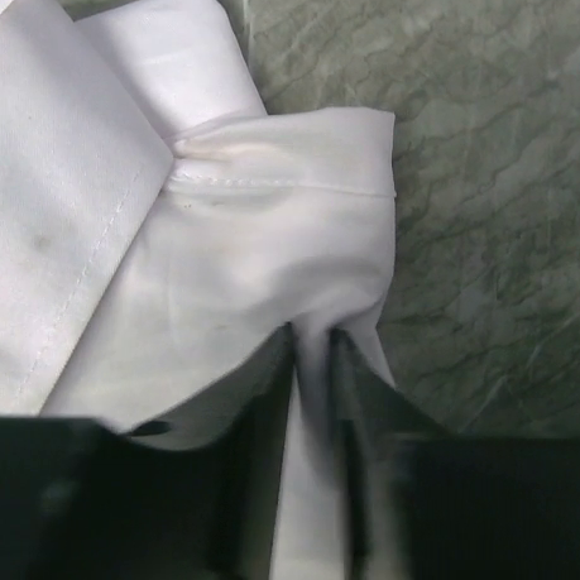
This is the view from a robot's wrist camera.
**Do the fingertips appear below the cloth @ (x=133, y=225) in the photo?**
yes

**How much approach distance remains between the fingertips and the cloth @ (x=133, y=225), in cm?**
0.8

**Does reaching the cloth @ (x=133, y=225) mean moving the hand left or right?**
left

